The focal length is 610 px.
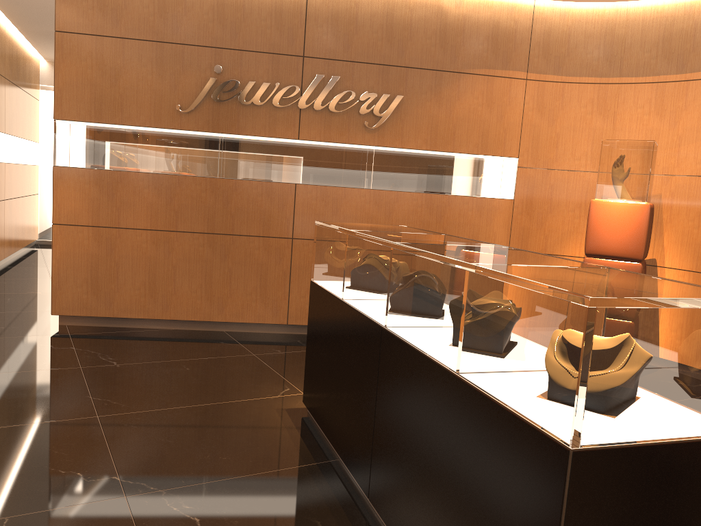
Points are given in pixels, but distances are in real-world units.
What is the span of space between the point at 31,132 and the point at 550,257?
405 inches

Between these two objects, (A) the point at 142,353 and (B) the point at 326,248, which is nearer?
(B) the point at 326,248

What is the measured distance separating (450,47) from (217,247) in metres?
2.87

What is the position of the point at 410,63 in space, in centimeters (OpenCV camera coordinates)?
(56, -186, 566)

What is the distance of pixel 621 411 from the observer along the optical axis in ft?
4.93

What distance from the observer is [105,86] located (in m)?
5.34

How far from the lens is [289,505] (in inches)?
108

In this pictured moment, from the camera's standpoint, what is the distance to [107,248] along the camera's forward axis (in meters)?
5.52

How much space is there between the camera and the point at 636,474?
5.05 ft

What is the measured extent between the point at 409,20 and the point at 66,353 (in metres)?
4.14

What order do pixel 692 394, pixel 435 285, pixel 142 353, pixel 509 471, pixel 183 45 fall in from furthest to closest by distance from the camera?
pixel 183 45 → pixel 142 353 → pixel 435 285 → pixel 509 471 → pixel 692 394

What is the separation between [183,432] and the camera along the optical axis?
3.44 meters

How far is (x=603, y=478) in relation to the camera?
151 cm

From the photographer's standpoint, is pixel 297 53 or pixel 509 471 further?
pixel 297 53

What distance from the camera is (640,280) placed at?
1.84 m

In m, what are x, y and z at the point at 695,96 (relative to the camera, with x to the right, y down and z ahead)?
(3.02, -1.46, 5.31)

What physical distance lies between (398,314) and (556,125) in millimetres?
4140

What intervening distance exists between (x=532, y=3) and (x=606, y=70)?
94 centimetres

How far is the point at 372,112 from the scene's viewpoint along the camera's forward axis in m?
5.68

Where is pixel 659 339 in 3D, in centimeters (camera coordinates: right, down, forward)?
(77, 19, 151)

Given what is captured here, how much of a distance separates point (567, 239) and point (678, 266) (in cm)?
100

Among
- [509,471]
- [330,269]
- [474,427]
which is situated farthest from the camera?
[330,269]

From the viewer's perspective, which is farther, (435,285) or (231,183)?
(231,183)
